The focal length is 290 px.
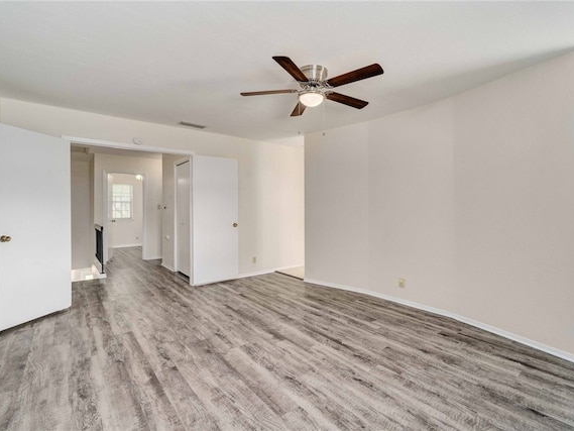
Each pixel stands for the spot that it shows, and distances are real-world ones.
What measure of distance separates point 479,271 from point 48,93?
5.02 meters

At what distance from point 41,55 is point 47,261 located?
2.24 metres

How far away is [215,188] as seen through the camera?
4.90m

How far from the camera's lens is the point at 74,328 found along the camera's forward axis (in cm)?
305

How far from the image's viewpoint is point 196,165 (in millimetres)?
4679

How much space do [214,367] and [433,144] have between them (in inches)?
131

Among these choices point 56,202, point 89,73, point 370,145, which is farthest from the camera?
point 370,145

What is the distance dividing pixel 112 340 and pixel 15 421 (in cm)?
105

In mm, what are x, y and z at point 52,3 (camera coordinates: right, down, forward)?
(-1439, -1302, 1775)

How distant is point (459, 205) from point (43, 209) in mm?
4726

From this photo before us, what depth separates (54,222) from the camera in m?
3.43

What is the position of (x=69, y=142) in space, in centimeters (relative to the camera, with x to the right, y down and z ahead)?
(-272, -91, 360)

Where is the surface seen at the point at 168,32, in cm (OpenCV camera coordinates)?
(-85, -131, 208)

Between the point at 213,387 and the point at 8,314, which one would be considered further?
the point at 8,314

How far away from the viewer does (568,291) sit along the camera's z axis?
2.42 metres

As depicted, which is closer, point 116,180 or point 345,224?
point 345,224

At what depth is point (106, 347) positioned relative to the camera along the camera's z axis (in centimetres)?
261

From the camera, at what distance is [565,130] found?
2424 mm

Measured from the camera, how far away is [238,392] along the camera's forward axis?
6.52 ft

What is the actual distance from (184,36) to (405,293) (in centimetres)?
368

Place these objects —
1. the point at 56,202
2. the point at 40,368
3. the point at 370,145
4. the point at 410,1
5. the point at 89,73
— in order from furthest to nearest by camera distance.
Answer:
the point at 370,145, the point at 56,202, the point at 89,73, the point at 40,368, the point at 410,1

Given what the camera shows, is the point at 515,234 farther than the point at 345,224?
No

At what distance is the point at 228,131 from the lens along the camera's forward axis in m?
4.84
